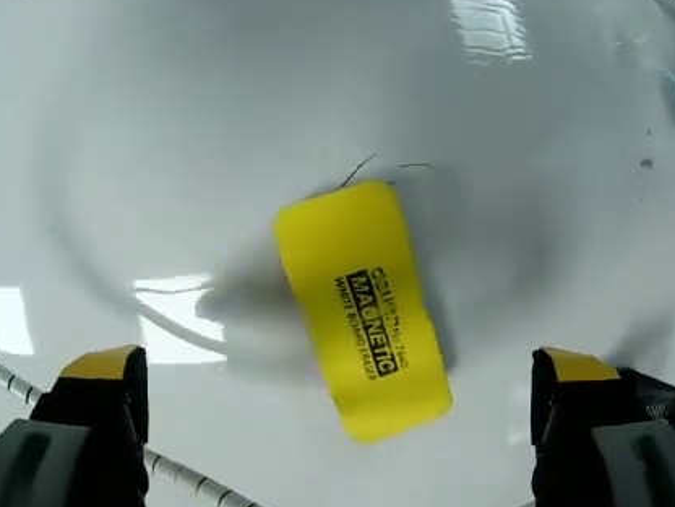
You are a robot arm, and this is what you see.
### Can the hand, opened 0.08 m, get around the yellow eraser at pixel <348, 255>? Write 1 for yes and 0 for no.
1

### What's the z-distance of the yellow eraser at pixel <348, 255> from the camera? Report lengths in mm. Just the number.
128

